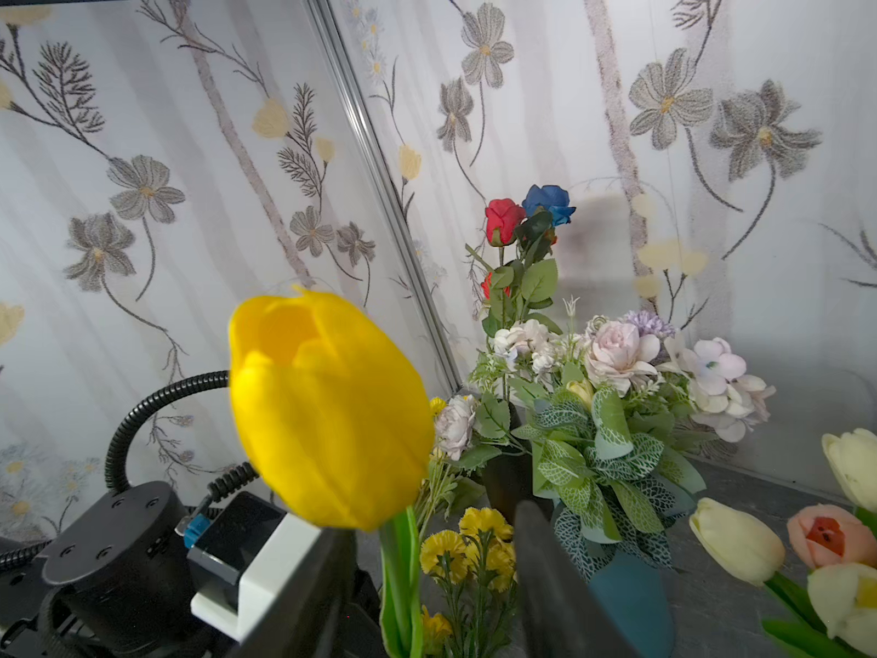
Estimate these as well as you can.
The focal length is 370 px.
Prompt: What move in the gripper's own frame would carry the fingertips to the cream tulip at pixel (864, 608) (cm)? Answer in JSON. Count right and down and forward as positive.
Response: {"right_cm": 17.6, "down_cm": 7.7, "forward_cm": 2.4}

